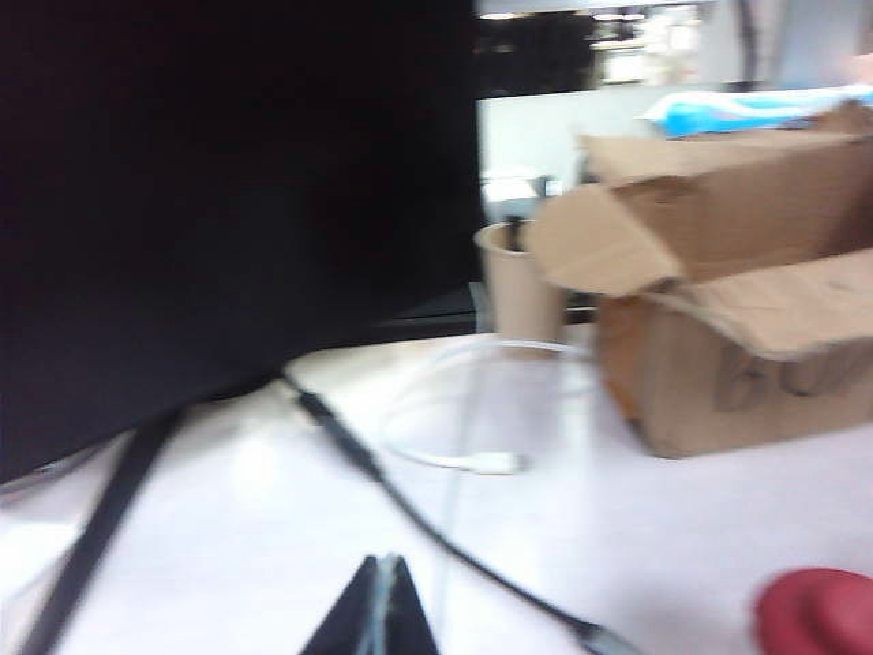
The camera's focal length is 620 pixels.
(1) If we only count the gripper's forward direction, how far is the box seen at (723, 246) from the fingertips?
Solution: ~12.6 in
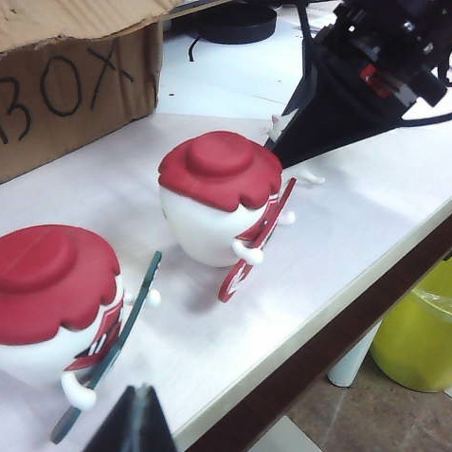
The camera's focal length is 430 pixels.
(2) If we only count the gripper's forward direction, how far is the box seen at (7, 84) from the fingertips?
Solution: ~9.3 in
